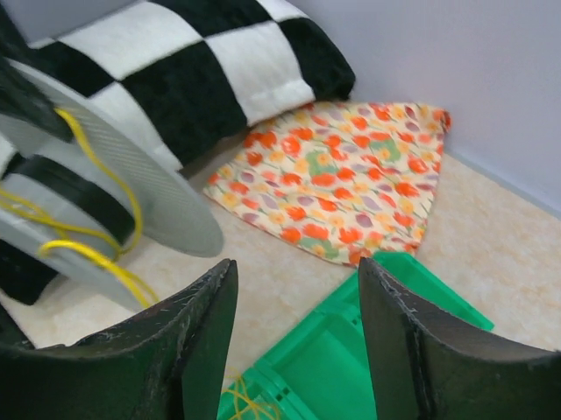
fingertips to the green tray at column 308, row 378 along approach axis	2.8 inches.
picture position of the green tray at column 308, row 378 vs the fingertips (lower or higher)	Lower.
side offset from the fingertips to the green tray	Right 0.2 inches.
